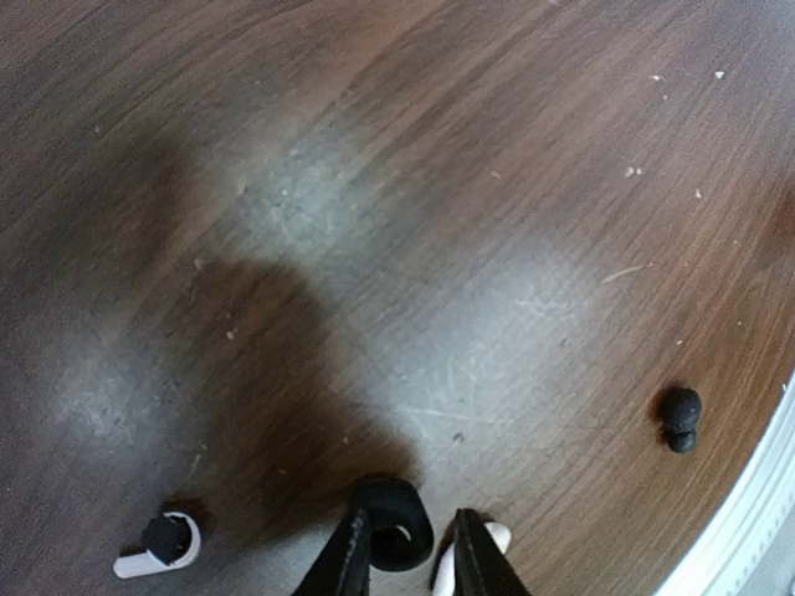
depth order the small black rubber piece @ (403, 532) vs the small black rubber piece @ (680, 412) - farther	The small black rubber piece @ (680, 412)
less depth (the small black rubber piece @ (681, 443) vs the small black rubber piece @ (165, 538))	The small black rubber piece @ (165, 538)
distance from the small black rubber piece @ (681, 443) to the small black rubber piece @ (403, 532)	11.3 centimeters
